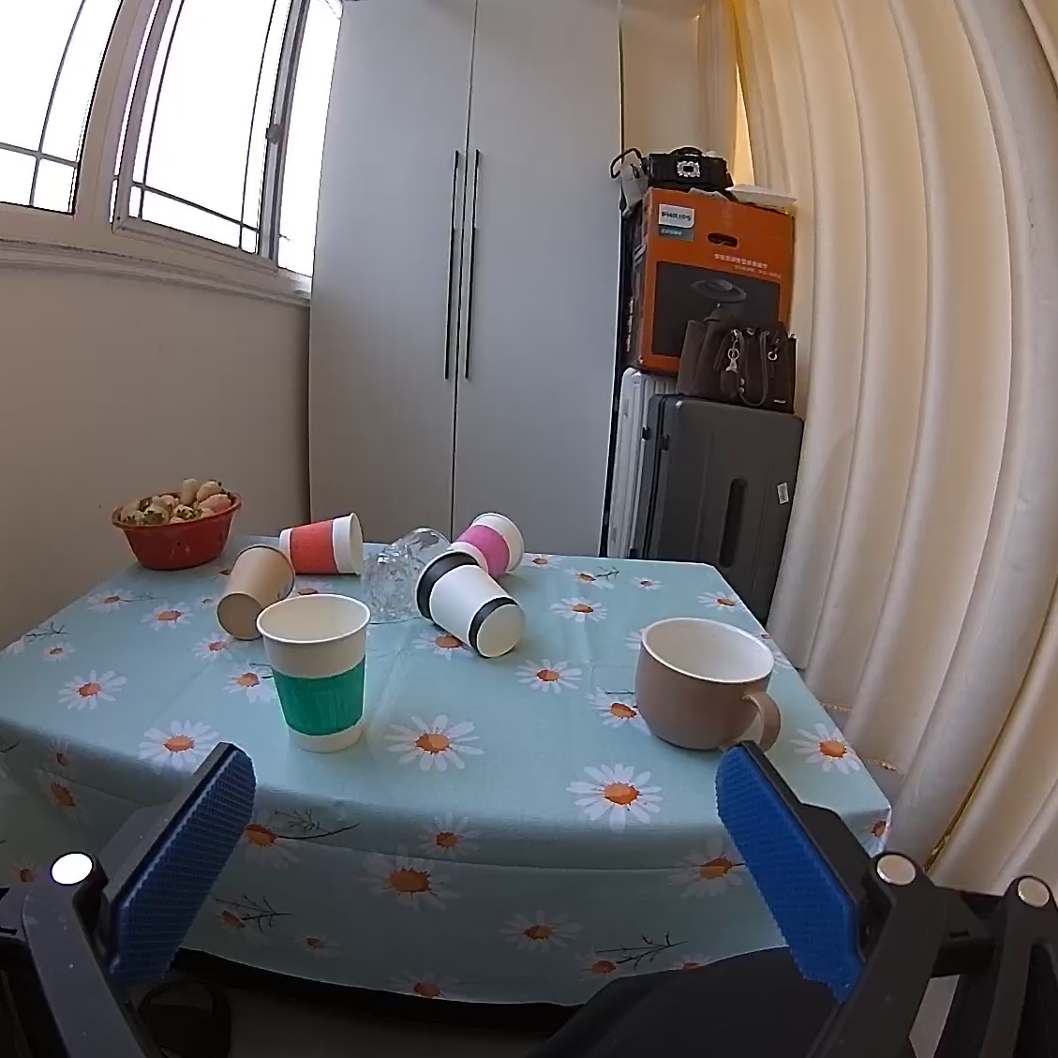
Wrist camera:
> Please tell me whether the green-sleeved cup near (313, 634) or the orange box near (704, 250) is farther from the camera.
The orange box
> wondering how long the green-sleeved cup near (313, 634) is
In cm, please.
10.7 centimetres
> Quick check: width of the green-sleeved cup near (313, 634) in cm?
5.8 centimetres
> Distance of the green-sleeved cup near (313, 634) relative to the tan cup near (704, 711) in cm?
26.2 centimetres
